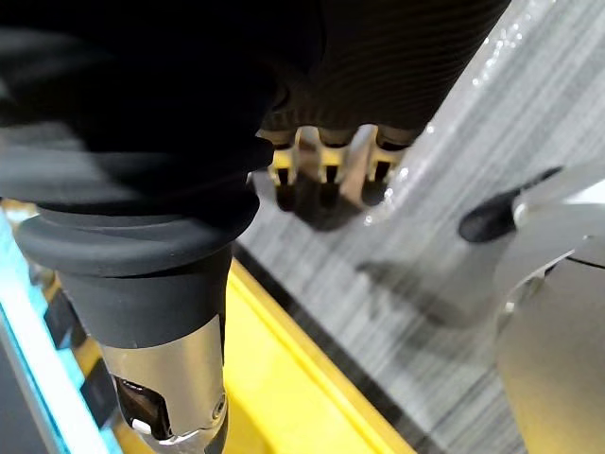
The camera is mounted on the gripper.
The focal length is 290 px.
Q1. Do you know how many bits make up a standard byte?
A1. Eight bits

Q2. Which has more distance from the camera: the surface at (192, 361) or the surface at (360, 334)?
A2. The surface at (360, 334).

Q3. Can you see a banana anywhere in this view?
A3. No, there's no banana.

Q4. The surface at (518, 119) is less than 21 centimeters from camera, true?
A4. No.

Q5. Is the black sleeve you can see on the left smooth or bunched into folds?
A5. Bunched into folds

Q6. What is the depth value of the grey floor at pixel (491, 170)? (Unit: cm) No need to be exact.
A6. 49 centimeters.

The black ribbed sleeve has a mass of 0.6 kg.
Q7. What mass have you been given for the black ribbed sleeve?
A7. The black ribbed sleeve has a mass of 0.6 kg.

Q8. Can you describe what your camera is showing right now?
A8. A black ribbed sleeve with a silvery metal end hangs in front of a bright yellow object, with a streaked grey surface and other partly visible equipment around it.

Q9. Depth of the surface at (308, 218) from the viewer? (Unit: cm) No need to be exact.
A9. 62 centimeters.

